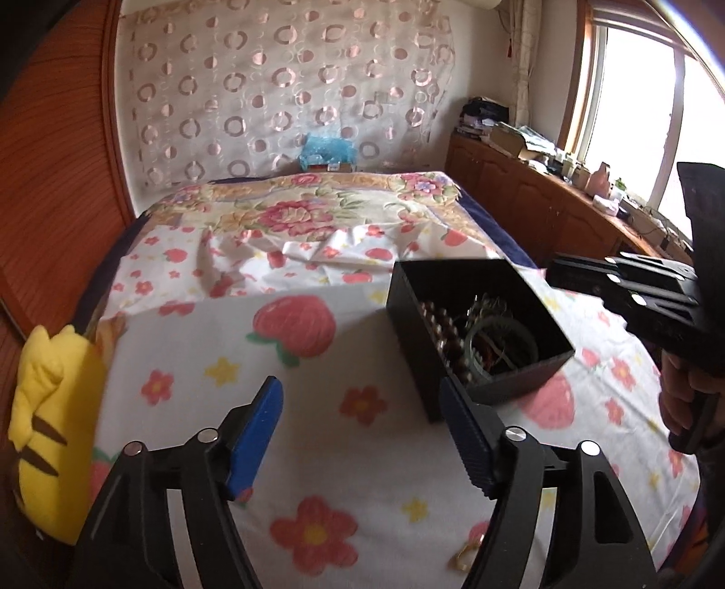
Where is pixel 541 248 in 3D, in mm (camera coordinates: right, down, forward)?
(1008, -337, 1314)

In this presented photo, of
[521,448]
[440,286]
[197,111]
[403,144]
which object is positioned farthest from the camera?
[403,144]

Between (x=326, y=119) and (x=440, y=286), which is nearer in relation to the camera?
(x=440, y=286)

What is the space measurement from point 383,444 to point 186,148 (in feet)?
6.79

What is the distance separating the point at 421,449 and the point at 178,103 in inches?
83.13

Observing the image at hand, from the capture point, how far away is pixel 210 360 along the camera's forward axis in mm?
212

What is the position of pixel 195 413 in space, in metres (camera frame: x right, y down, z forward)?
(-0.129, 0.081, 0.176)

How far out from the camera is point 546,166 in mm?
1293

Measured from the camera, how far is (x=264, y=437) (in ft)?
0.28

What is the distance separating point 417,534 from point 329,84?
2077 mm

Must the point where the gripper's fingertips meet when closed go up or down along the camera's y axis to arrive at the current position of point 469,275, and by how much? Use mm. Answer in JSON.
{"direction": "up", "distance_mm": 67}

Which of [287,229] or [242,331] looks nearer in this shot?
[242,331]

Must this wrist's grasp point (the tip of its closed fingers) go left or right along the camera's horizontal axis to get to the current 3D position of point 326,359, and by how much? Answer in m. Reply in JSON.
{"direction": "left", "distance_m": 0.029}

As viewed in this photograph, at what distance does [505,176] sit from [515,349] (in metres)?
1.68

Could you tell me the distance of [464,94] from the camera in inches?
62.05

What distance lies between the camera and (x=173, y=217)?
2.712 ft

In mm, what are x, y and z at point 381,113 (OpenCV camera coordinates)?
(133, -1368, 1612)

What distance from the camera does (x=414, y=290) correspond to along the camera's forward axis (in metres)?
0.25

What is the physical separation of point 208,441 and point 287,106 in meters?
1.98

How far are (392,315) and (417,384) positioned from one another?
72 mm

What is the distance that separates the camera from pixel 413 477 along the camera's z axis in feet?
0.54

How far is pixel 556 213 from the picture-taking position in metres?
1.16

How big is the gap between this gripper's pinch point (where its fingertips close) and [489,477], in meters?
0.08

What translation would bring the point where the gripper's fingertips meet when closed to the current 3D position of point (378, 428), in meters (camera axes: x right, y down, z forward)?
(0.012, 0.052, 0.058)

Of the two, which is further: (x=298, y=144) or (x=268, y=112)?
(x=298, y=144)

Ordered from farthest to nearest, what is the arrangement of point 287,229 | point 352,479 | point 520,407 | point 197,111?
point 197,111
point 287,229
point 520,407
point 352,479

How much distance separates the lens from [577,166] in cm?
118.3
